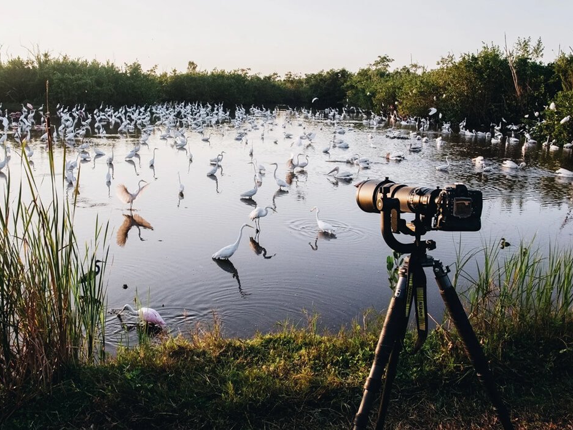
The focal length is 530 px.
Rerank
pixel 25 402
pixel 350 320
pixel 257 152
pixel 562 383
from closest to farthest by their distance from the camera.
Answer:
1. pixel 25 402
2. pixel 562 383
3. pixel 350 320
4. pixel 257 152

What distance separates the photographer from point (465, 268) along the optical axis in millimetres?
5988

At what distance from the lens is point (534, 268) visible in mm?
4142

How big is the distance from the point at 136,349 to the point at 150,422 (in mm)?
765

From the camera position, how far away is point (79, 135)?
19.0 metres

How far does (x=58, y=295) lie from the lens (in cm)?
262

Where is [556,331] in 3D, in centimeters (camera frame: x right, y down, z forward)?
(162, 70, 330)

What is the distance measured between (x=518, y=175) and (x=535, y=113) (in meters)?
8.03

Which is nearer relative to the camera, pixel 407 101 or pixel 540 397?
pixel 540 397

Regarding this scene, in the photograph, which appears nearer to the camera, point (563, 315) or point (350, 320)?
point (563, 315)

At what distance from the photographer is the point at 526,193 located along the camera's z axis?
1051cm

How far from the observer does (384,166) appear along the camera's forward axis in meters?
13.8

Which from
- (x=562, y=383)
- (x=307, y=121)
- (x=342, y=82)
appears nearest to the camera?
(x=562, y=383)

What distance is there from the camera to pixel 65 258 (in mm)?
2729

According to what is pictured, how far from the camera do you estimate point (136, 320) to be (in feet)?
14.0

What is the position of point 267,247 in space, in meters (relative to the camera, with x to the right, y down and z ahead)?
(-0.24, 0.40, 6.62)

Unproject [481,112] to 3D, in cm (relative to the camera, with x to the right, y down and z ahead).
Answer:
(890, -471, 2480)

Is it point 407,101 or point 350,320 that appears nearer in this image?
point 350,320

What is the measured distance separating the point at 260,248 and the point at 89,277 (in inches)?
148

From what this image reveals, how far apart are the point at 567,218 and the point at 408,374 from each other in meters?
6.71

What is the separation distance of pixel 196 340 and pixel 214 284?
1.96m

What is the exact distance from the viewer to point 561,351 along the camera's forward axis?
3061 millimetres

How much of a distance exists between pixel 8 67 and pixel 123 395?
33.7 meters
